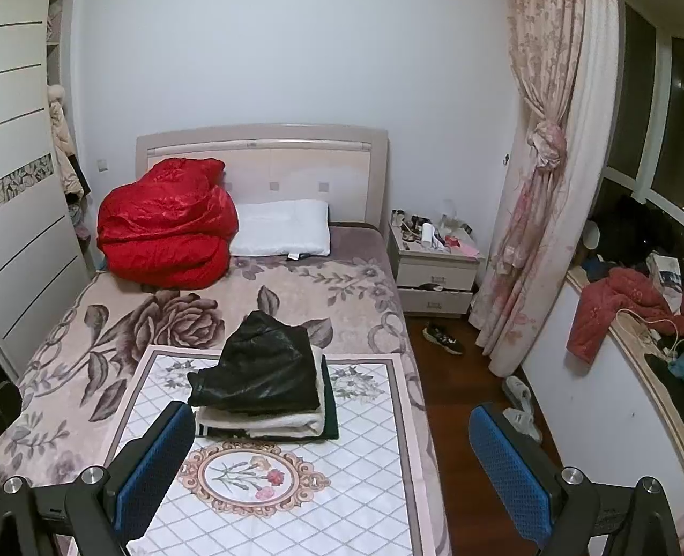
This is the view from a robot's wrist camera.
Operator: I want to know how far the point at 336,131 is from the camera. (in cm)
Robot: It's 185.6 cm away.
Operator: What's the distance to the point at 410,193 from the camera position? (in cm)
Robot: The depth is 209.4 cm.
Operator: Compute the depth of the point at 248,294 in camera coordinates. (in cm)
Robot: That's 156.1 cm.
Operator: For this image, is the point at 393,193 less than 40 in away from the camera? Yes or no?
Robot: no
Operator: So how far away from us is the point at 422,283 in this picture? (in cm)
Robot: Roughly 204.9 cm from the viewpoint.
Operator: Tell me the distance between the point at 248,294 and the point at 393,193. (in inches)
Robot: Just about 44.6 in.
